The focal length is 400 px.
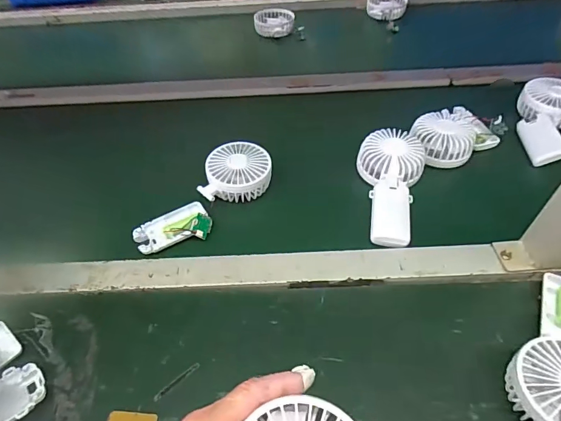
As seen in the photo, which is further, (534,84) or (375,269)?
(534,84)

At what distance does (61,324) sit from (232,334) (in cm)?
18.6

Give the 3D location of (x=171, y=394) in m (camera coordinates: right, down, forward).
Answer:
(-0.104, 0.176, 0.376)

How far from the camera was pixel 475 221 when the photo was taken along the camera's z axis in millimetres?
624

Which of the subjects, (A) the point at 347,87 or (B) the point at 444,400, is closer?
(B) the point at 444,400

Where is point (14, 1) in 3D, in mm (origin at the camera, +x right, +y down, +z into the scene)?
(-691, -543, 990)

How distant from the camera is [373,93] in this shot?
726mm

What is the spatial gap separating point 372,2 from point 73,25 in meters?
0.75

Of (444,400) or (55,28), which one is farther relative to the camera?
(55,28)

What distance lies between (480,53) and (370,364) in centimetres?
82.6

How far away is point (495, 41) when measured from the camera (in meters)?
0.93

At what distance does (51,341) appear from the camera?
40.4 centimetres

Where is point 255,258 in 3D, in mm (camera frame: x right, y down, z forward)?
(-30, 56, 472)

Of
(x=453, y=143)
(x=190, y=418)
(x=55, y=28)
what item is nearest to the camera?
(x=190, y=418)

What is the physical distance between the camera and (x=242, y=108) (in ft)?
2.48

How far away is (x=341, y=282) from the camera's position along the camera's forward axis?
45.7 cm

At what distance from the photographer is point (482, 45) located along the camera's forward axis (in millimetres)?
937

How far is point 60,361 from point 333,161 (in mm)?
516

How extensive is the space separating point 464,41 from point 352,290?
75.9 centimetres

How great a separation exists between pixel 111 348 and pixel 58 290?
0.10 metres

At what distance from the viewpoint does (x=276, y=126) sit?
73.8 centimetres

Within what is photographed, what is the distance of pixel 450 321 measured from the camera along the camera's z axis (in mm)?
429

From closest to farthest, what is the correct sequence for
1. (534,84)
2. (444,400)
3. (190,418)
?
(190,418)
(444,400)
(534,84)
